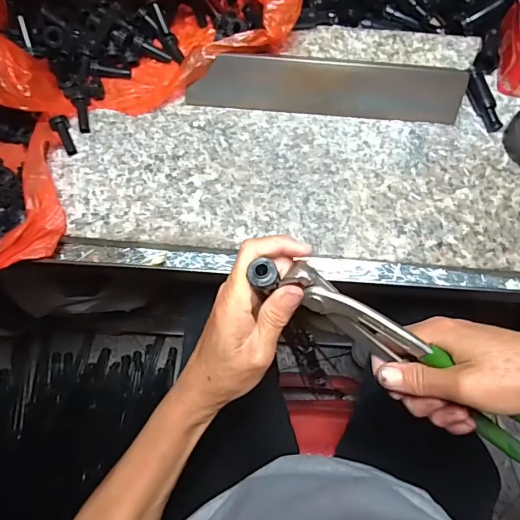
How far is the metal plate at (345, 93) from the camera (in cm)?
42.9
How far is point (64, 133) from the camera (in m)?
0.41
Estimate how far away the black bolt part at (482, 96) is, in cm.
43.5
